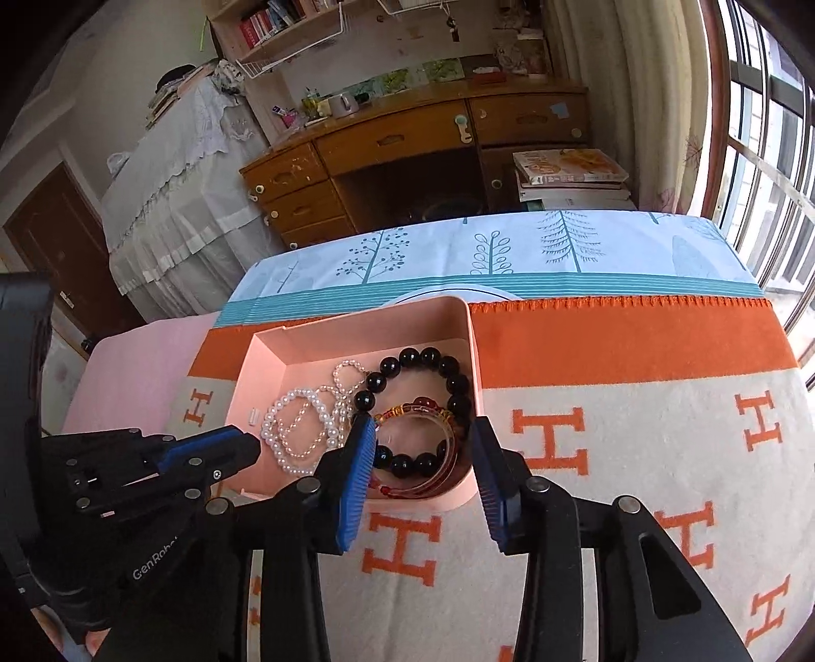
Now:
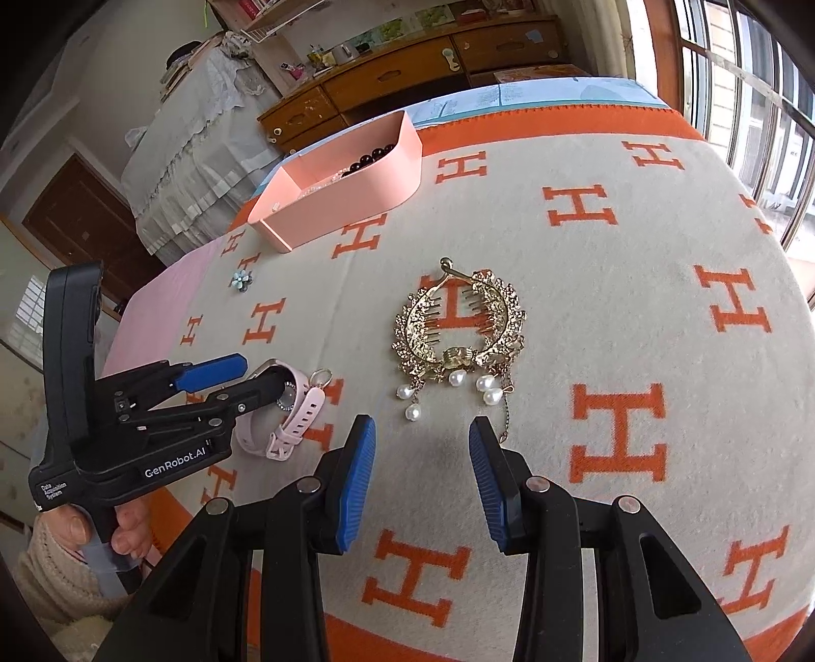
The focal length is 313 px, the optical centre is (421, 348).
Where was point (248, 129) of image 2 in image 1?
[229, 180]
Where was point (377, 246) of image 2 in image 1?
[432, 583]
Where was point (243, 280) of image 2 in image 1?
hidden
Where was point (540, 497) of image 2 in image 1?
on the gripper
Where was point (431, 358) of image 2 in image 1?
out of view
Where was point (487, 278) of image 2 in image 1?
out of view
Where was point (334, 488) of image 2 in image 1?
on the gripper
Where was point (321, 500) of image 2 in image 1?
on the gripper
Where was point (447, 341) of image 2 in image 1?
out of view
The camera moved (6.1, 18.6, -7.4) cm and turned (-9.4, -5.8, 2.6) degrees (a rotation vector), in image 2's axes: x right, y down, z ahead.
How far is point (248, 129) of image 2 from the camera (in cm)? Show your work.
Same point in image 1: (229, 180)
Lens distortion: too large to triangulate
Depth ≈ 97.5 cm
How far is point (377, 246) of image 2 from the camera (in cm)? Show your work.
Same point in image 1: (432, 583)
Lens distortion: too large to triangulate
Depth ≈ 23.1 cm
